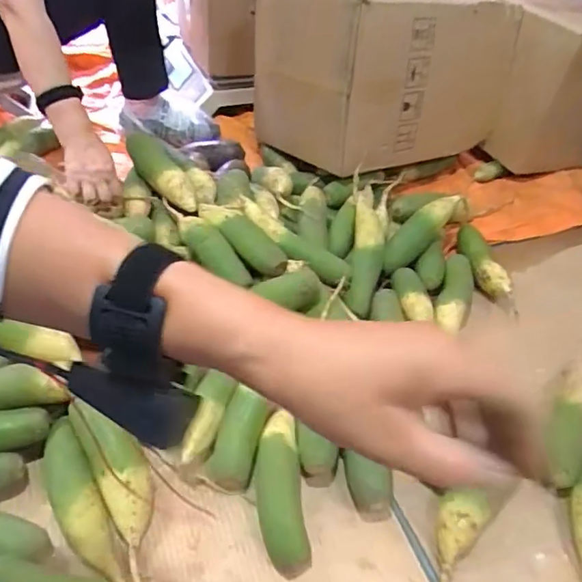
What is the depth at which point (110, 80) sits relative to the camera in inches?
59.09

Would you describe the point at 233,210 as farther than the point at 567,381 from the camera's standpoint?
Yes

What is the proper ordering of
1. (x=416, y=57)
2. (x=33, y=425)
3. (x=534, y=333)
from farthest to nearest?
(x=416, y=57), (x=534, y=333), (x=33, y=425)

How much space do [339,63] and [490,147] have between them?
0.477 metres

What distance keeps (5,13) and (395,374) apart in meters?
0.935

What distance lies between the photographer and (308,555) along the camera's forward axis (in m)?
0.645

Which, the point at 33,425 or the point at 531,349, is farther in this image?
the point at 531,349

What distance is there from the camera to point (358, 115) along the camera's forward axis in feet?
3.337

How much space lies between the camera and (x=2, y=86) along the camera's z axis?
1.092m

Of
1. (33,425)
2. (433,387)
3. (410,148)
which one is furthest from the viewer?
(410,148)

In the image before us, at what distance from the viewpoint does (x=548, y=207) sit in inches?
48.57

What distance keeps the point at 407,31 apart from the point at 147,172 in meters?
0.547

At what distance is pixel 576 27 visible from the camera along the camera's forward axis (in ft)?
3.850

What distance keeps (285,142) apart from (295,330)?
3.599 ft

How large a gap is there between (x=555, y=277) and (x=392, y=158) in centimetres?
40.5

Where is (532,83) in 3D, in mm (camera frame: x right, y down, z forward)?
(527, -453, 1165)

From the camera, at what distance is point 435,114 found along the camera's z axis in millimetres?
1115

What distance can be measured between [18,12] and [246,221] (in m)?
0.483

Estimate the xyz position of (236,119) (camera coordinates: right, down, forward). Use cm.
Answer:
(-15.1, -47.3, 146.8)

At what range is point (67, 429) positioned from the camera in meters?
0.715

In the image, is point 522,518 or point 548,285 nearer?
point 522,518

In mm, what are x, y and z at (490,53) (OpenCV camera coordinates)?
(410, -489, 1099)

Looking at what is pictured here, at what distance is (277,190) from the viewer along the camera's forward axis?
107.7cm
